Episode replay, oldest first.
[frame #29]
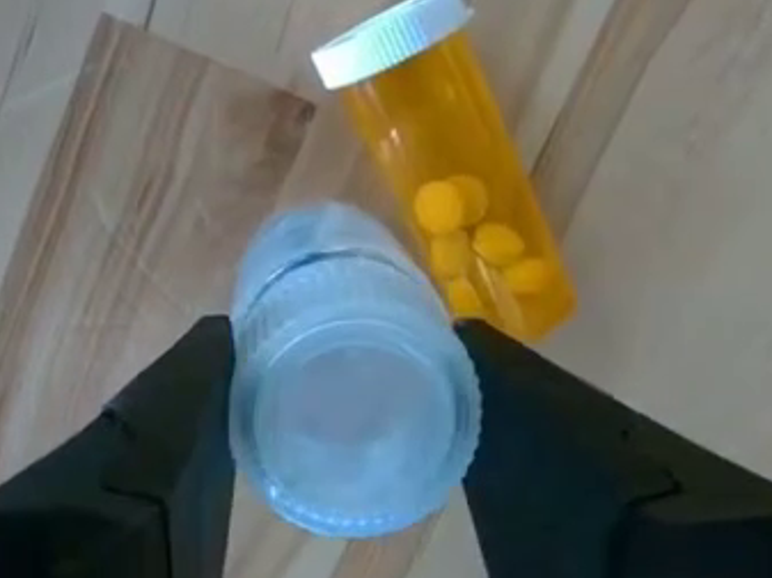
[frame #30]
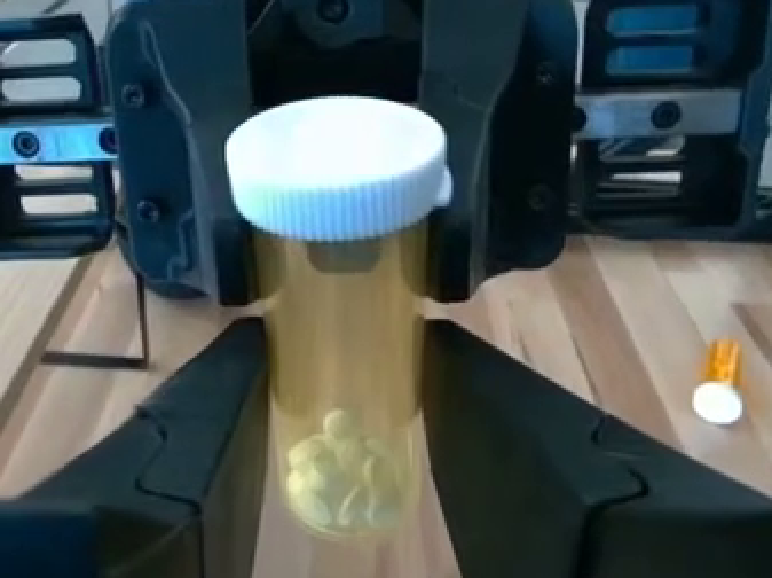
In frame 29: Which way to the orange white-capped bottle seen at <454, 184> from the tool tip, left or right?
Right.

